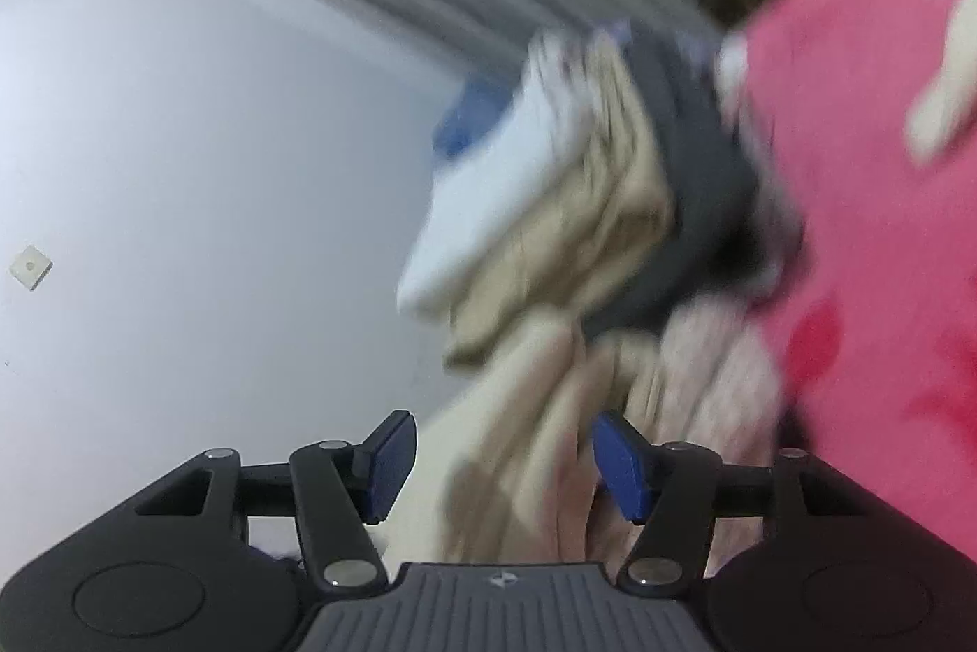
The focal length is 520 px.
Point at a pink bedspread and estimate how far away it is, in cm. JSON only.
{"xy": [921, 336], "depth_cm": 18.4}
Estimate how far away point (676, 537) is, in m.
0.064
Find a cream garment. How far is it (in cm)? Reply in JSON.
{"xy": [591, 232], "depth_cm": 30.9}
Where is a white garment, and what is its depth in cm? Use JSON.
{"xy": [498, 178], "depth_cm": 36.6}
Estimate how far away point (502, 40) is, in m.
1.362
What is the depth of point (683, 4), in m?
1.192
